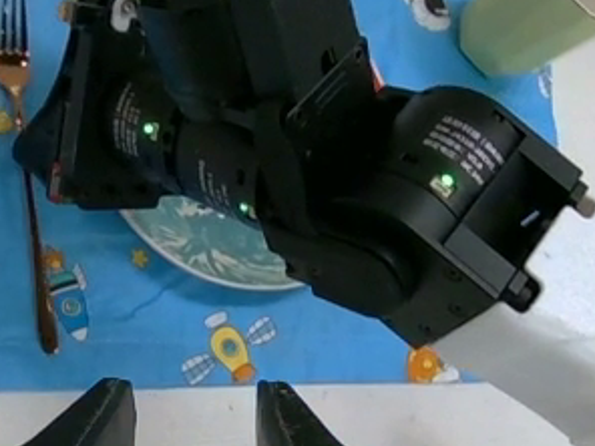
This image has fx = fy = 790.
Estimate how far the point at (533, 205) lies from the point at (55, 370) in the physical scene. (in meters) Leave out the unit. 0.279
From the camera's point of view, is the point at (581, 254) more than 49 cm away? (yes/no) No.
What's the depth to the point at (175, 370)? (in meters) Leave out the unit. 0.465
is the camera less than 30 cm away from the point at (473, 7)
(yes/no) No.
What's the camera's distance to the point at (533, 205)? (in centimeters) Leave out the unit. 28.6
